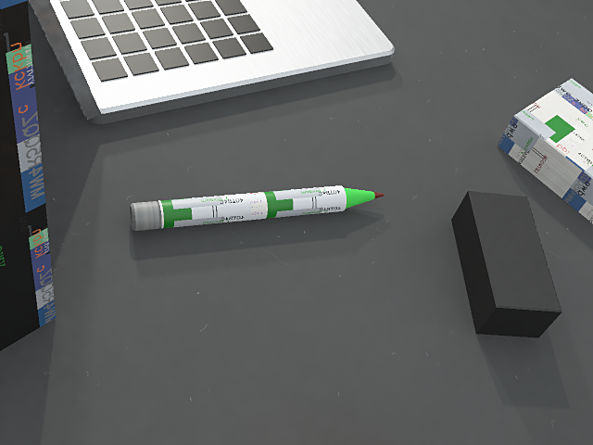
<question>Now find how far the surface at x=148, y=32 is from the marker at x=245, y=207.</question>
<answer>14.2 cm</answer>
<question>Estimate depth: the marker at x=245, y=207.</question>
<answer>39.0 cm</answer>
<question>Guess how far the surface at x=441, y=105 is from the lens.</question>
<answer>49.2 cm</answer>
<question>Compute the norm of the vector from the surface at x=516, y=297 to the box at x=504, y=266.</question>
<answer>1.8 cm</answer>
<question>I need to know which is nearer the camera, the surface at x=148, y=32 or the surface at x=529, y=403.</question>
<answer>The surface at x=529, y=403</answer>
